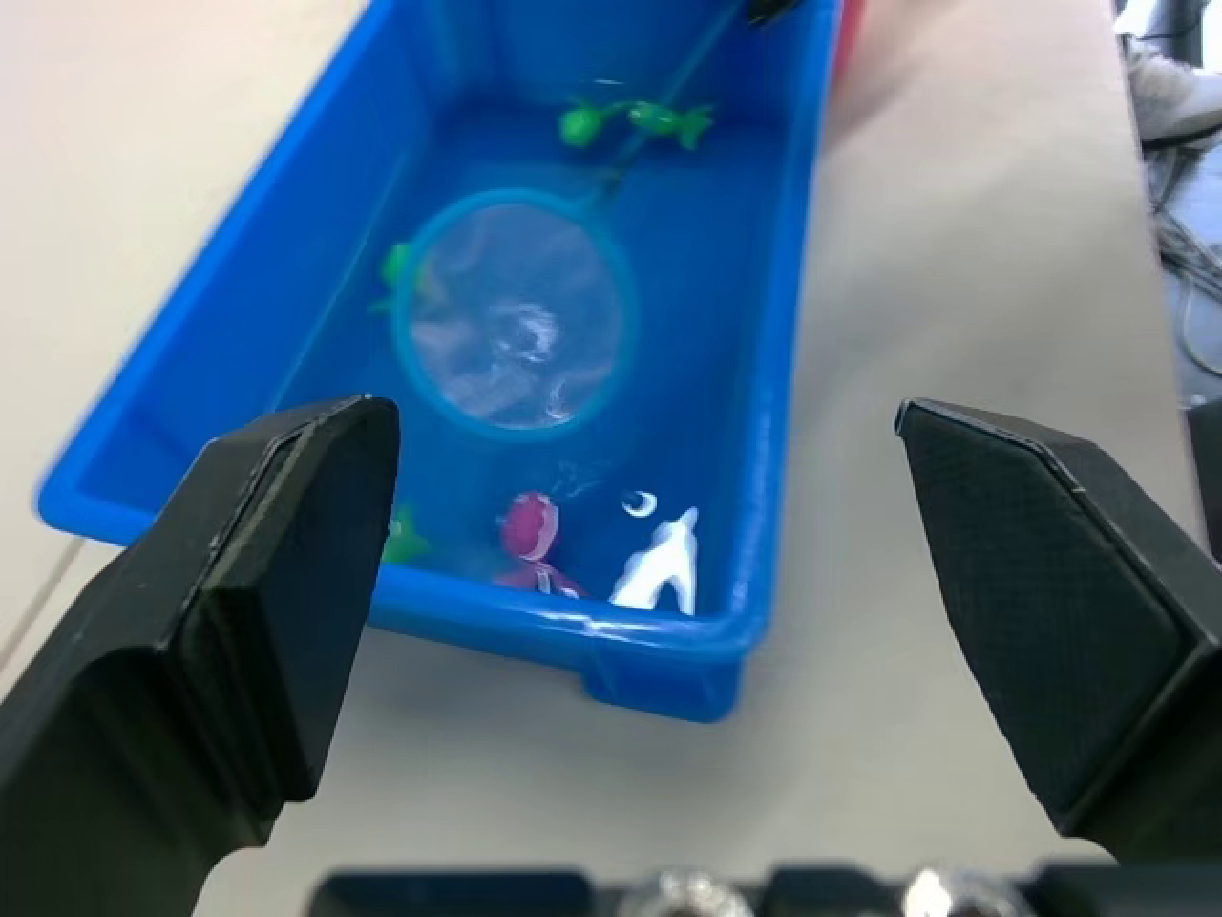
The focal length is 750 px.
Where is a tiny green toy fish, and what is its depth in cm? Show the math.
Location: (655, 119)
Endpoints: (632, 124), (708, 128)
Size in pixels = sqrt((708 - 632)^2 + (128 - 124)^2) = 76 px
True size ≈ 3.3 cm
Depth = focal length * true size / size in pixels = 750 * 3.3 / 76 = 32.6 cm
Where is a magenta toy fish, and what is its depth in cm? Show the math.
Location: (531, 524)
Endpoints: (521, 556), (542, 494)
Size in pixels = sqrt((542 - 521)^2 + (556 - 494)^2) = 65 px
True size ≈ 2.0 cm
Depth = focal length * true size / size in pixels = 750 * 2.0 / 65 = 23.1 cm
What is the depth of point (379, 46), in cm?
29.4
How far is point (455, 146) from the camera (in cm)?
34.3
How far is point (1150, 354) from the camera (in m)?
0.292
